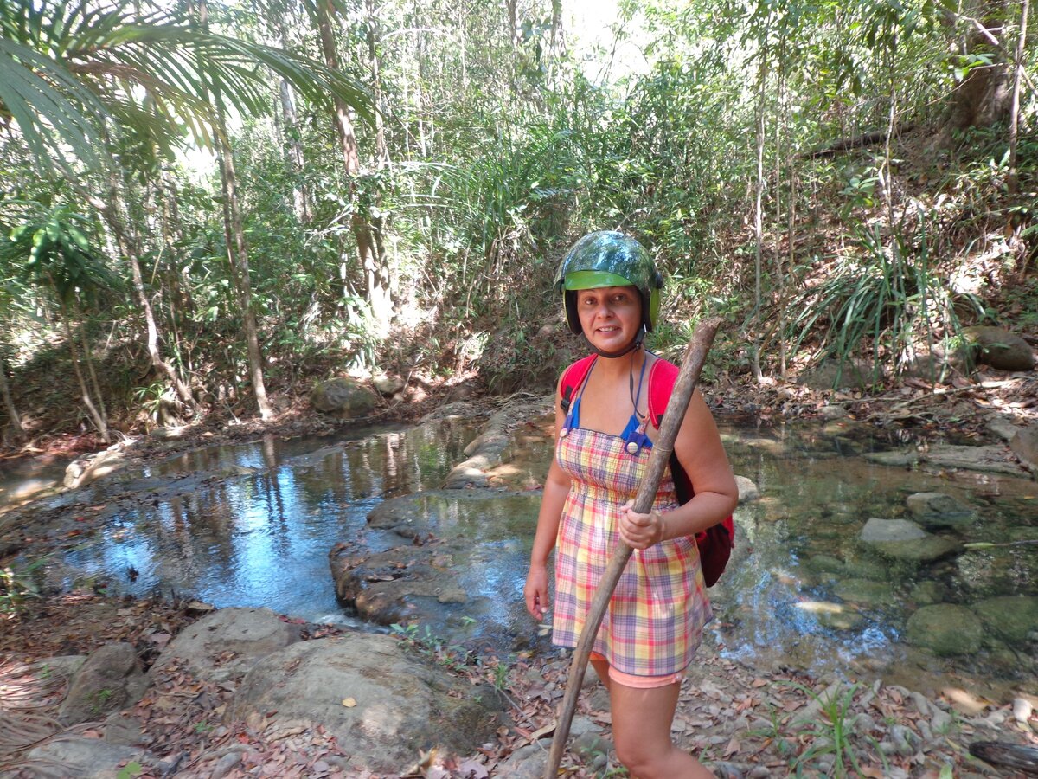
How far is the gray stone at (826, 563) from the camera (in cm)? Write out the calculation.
Edge pixels: (808, 561), (844, 565)
Physical size ≈ 21.7 cm
Size in pixels = √((844 - 808)² + (565 - 561)²) = 36 px
Focal length ≈ 630 px
Depth = focal length · physical size / size in pixels = 630 · 21.7 / 36 = 379.8 cm
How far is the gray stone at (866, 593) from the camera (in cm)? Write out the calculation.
Edge pixels: (832, 586), (893, 596)
Physical size ≈ 34.0 cm
Size in pixels = √((893 - 832)² + (596 - 586)²) = 62 px
Depth = focal length · physical size / size in pixels = 630 · 34.0 / 62 = 345.5 cm
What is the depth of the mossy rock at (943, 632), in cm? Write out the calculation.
Edge pixels: (904, 630), (983, 630)
Physical size ≈ 38.2 cm
Size in pixels = 983 - 904 = 79 px
Depth = focal length · physical size / size in pixels = 630 · 38.2 / 79 = 304.6 cm
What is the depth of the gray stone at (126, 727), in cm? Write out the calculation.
Edge pixels: (103, 737), (145, 737)
Physical size ≈ 16.8 cm
Size in pixels = 145 - 103 = 42 px
Depth = focal length · physical size / size in pixels = 630 · 16.8 / 42 = 252.0 cm
